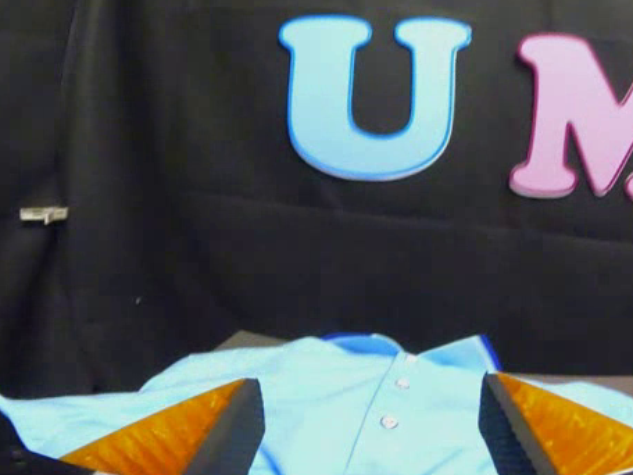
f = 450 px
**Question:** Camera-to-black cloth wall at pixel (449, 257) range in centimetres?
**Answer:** 79.9 centimeters.

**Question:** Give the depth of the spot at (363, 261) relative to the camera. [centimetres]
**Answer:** 84.9 centimeters.

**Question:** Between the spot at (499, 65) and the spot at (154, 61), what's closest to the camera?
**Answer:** The spot at (499, 65).

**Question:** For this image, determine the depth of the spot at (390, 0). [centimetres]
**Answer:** 70.4 centimeters.

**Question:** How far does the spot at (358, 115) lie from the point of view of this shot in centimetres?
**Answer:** 77.9 centimeters.

